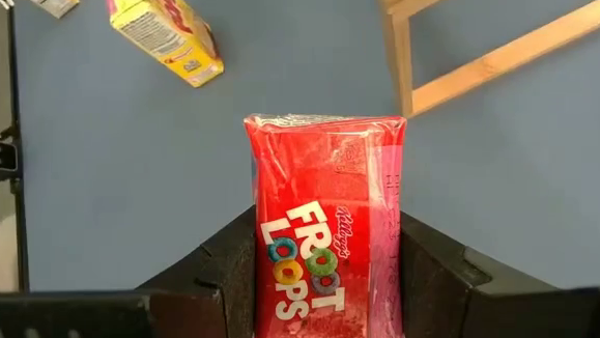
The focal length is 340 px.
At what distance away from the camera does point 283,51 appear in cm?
40.5

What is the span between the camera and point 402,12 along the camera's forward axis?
175 millimetres

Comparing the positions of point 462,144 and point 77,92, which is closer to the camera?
point 462,144

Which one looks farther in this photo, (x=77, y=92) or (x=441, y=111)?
(x=77, y=92)

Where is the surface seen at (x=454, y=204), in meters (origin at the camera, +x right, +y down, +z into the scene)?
(0.139, 0.032, 0.301)

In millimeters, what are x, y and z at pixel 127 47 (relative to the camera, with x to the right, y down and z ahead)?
(-256, -181, 488)

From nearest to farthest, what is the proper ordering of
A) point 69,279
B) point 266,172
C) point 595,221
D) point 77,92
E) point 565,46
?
1. point 266,172
2. point 595,221
3. point 565,46
4. point 69,279
5. point 77,92

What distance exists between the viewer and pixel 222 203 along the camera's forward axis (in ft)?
1.214

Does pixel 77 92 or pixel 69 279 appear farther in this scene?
pixel 77 92

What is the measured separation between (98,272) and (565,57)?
0.541m

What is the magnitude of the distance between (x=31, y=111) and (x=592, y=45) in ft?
2.356

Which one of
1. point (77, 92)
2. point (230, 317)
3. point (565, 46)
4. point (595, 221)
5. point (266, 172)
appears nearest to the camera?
point (230, 317)

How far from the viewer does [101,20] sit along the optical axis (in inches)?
20.74

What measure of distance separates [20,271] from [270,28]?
0.447 metres

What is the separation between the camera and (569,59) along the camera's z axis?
1.007 ft

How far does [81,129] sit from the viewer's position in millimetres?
466

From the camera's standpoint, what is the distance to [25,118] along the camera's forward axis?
0.509 metres

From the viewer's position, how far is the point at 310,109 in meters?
0.372

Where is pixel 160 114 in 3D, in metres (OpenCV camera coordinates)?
(-0.182, -0.071, 0.432)

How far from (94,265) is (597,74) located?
558mm

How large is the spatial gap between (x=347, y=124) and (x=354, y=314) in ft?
0.158

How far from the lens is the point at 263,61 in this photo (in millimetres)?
408

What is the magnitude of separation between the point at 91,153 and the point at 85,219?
0.292ft
